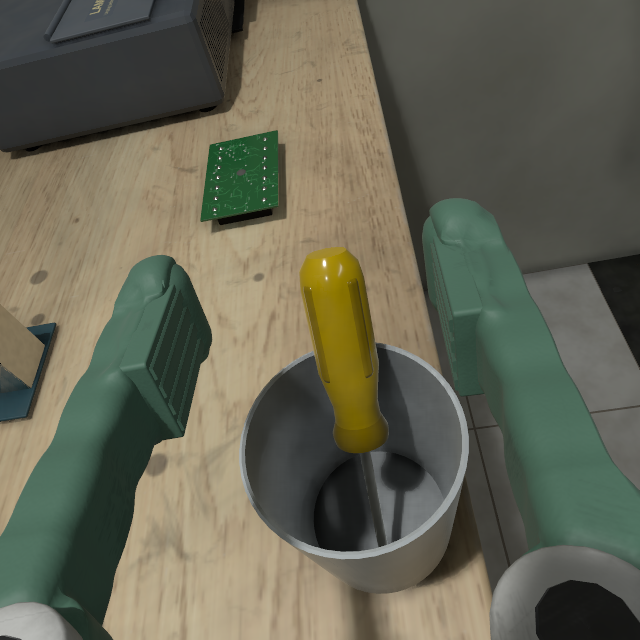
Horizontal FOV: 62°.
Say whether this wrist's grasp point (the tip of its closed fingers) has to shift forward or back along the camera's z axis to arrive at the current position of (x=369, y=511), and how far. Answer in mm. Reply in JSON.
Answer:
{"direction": "forward", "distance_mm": 108}

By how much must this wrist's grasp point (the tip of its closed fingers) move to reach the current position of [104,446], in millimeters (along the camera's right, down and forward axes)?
(-35, 31, -42)

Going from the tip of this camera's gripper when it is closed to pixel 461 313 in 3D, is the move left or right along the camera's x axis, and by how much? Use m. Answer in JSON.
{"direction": "right", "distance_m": 0.028}

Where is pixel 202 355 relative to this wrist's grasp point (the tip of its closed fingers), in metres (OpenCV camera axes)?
(-0.028, 0.019, 0.002)

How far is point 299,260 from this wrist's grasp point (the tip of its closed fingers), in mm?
218

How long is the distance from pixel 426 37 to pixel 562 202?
1.677 feet

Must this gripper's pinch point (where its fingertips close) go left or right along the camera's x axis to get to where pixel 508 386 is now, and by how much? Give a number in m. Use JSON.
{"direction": "right", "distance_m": 0.032}

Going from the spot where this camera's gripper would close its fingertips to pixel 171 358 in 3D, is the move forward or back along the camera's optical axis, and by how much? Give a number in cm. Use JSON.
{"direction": "back", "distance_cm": 2.0}

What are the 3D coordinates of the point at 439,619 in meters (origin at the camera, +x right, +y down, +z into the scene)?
(0.048, 0.120, 0.214)

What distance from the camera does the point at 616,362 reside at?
1169 mm

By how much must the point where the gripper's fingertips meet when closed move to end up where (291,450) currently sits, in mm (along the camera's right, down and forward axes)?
(-9, 63, 85)

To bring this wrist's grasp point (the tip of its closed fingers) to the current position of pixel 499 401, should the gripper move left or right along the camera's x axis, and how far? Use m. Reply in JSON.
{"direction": "right", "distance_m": 0.033}

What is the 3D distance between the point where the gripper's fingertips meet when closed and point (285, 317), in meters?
0.190

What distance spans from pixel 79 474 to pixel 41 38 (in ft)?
1.561

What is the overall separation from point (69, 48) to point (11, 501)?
34.5 cm

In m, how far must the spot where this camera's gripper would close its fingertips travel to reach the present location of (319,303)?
0.035

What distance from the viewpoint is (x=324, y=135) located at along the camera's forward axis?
42.9 cm

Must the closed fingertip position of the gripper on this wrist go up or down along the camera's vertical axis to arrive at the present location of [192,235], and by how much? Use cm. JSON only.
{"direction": "up", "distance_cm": 5.2}

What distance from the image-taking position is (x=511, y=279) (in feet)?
0.337

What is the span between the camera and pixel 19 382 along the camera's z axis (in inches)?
12.54
